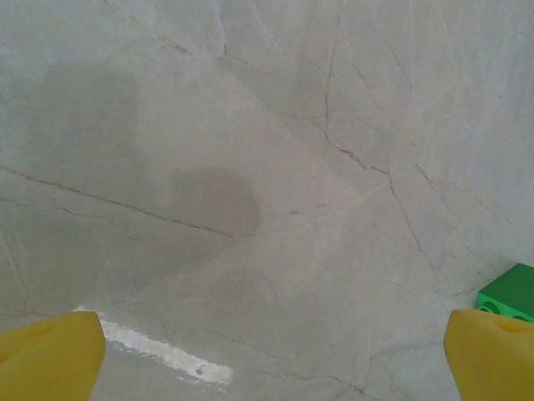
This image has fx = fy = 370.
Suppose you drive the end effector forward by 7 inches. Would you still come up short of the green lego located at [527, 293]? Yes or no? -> no
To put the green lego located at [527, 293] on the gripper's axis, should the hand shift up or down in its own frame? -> down
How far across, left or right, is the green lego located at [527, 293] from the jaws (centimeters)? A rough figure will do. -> 13 centimeters right
